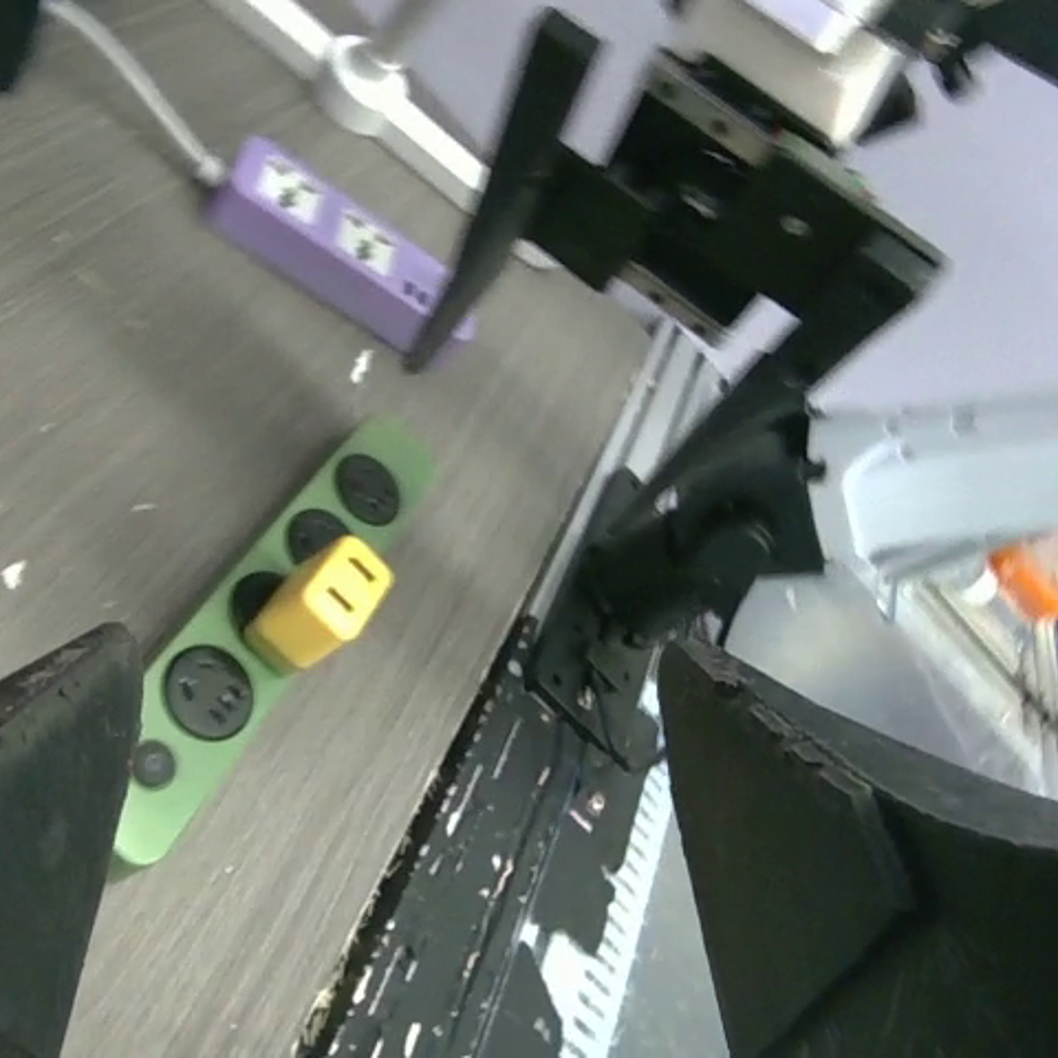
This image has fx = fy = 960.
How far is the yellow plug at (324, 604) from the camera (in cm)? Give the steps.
True size: about 5.7 cm
Endpoints: (268, 661), (375, 554)
Size in the image = sqrt((375 - 268)^2 + (661 - 554)^2) = 151 px
Depth = focal length * true size / size in the image = 960 * 5.7 / 151 = 36.2 cm
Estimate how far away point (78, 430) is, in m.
0.397
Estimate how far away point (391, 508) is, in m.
0.446
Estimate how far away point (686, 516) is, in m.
0.479
